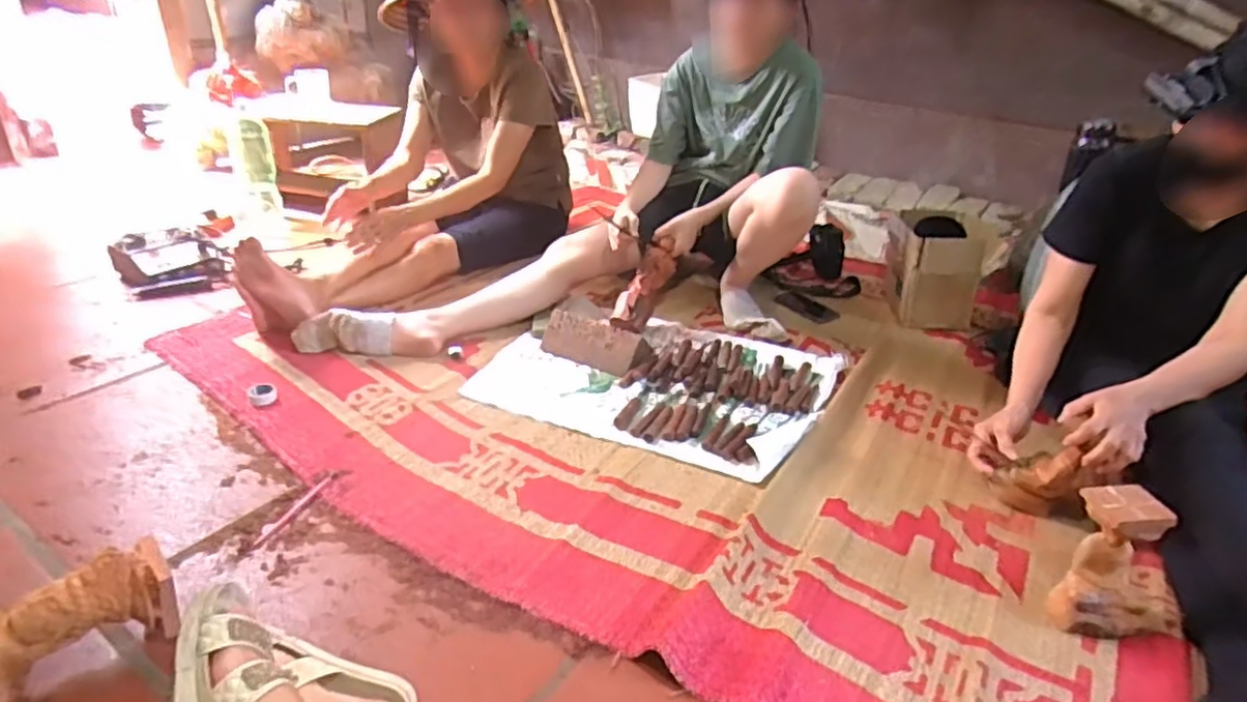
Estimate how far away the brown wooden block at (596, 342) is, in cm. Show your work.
Edge pixels: (546, 326), (649, 360)
Actual size ~ 22.8 cm
Size in the image = sqrt((649 - 546)**2 + (360 - 326)**2) = 108 px
Focal length ~ 690 px
Distance from the camera = focal length * actual size / size in the image = 690 * 22.8 / 108 = 145.7 cm
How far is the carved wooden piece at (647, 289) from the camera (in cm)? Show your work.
Edge pixels: (665, 249), (622, 328)
Actual size ~ 20.0 cm
Size in the image = sqrt((665 - 622)**2 + (328 - 249)**2) = 90 px
Distance from the camera = focal length * actual size / size in the image = 690 * 20.0 / 90 = 153.3 cm
